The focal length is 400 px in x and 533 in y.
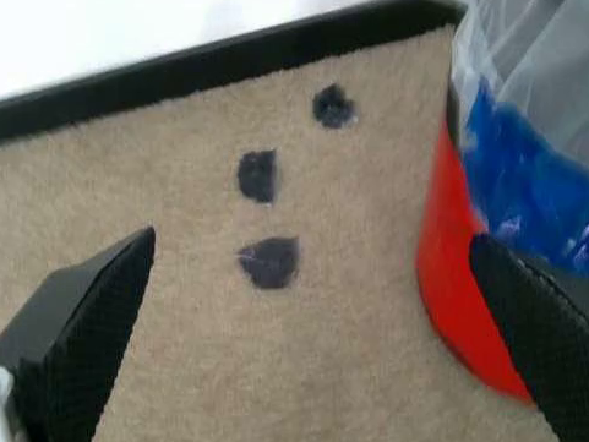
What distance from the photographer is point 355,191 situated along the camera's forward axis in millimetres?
444

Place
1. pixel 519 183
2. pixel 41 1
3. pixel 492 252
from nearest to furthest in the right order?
pixel 492 252, pixel 519 183, pixel 41 1

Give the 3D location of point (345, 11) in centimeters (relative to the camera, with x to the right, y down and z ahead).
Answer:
(6.5, -20.0, 51.8)

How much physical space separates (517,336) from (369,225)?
0.321 meters

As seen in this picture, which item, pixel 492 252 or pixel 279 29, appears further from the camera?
pixel 279 29

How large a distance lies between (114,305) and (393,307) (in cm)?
31.7

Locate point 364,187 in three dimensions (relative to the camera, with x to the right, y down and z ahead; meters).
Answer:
(0.077, -0.027, 0.446)

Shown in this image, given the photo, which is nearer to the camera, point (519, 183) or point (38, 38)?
point (519, 183)

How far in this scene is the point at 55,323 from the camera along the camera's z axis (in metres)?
0.077

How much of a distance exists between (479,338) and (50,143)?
52.6cm

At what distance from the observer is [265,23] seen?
1.657 feet

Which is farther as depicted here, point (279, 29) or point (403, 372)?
point (279, 29)

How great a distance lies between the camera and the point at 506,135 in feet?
0.575

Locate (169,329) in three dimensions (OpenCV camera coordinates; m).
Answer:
(-0.121, 0.079, 0.378)

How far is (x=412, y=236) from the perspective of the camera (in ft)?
1.354

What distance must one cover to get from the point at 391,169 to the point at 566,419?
0.380m

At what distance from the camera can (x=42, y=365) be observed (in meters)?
0.069

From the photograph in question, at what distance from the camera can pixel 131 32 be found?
471 millimetres

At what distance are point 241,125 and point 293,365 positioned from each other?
24.5 cm

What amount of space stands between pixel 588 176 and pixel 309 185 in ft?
0.994

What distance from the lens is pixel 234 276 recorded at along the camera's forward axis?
40.2 cm

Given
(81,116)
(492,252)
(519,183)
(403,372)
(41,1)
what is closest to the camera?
(492,252)

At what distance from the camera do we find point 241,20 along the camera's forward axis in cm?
49.4
